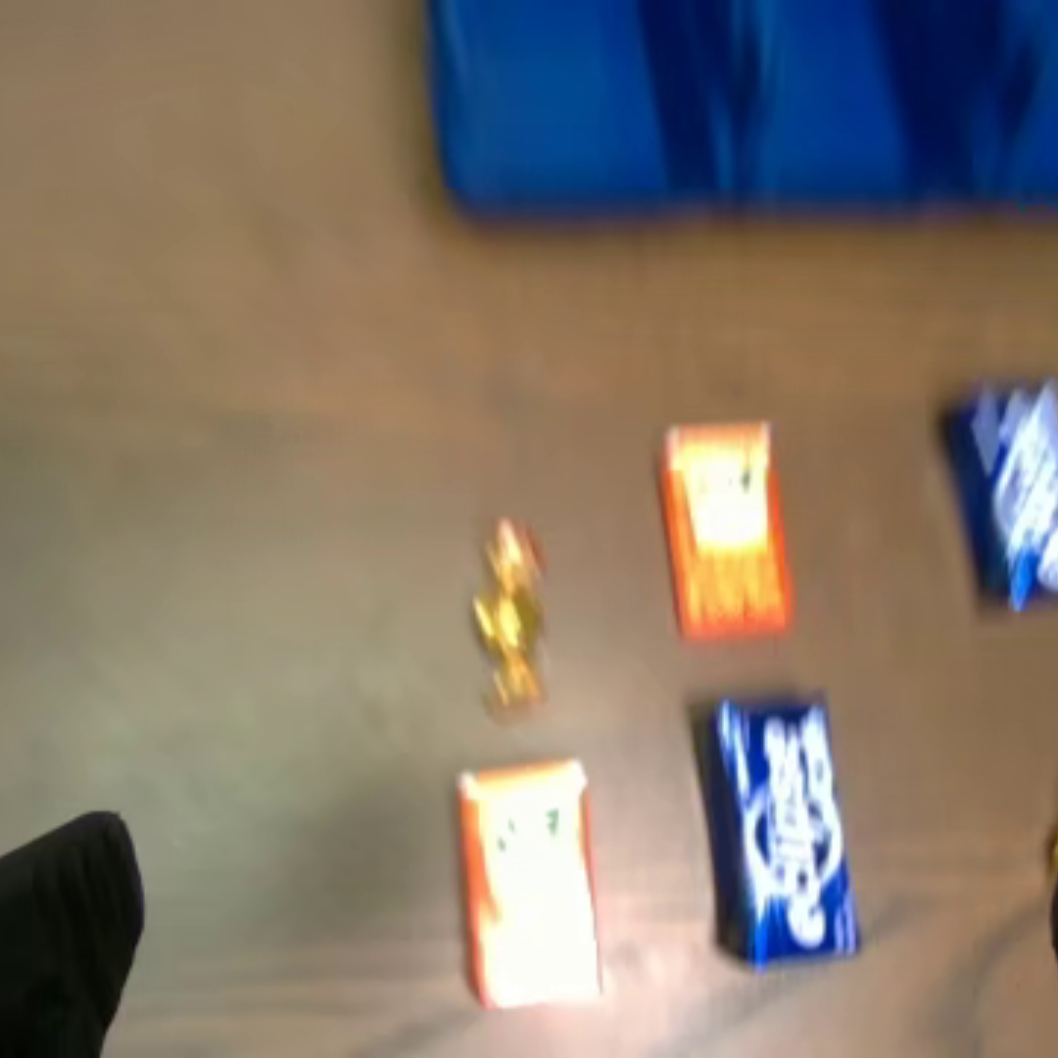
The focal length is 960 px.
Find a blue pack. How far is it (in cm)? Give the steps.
Pixel: (1024, 495)
Edge pixels: (998, 388), (1049, 597)
Size in the image = √((1049 - 998)² + (597 - 388)²) = 215 px
Real size ≈ 7.8 cm
Depth = focal length · real size / size in the image = 960 · 7.8 / 215 = 34.8 cm
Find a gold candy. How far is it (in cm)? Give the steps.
Pixel: (509, 615)
Edge pixels: (508, 521), (508, 712)
Size in the image = 712 - 521 = 191 px
Real size ≈ 6.3 cm
Depth = focal length · real size / size in the image = 960 · 6.3 / 191 = 31.7 cm
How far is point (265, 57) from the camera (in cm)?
34.8
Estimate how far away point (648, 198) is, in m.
0.330
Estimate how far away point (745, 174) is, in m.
0.331
